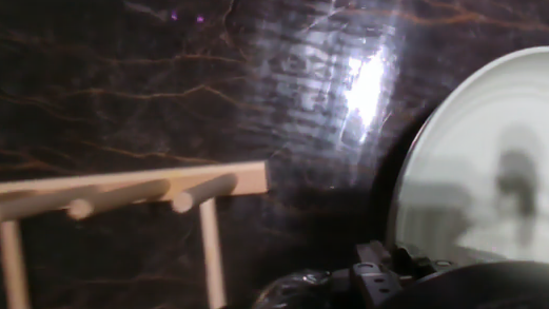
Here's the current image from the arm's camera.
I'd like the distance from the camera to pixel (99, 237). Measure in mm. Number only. 325
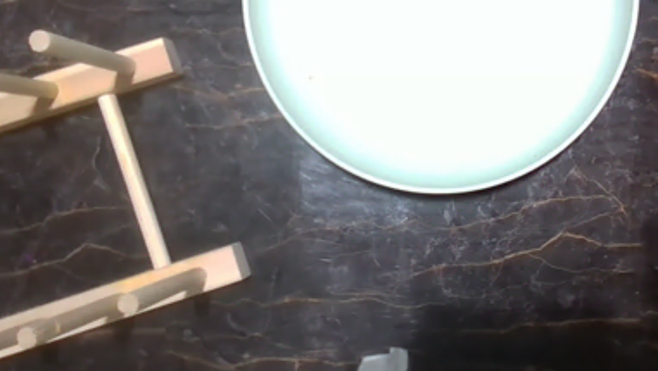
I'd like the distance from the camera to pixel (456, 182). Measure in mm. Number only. 405
